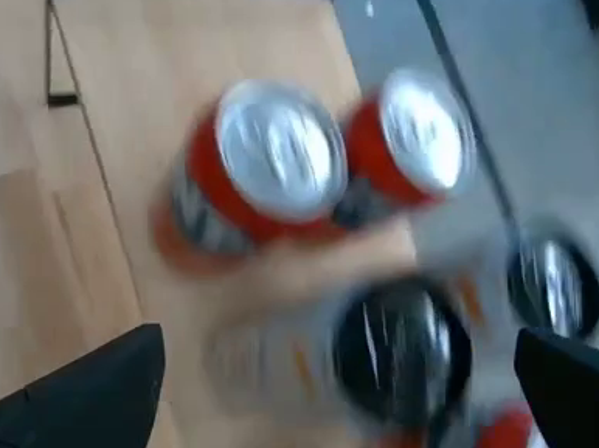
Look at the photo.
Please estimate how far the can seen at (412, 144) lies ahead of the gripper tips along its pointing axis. 136 mm
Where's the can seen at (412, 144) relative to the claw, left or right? right
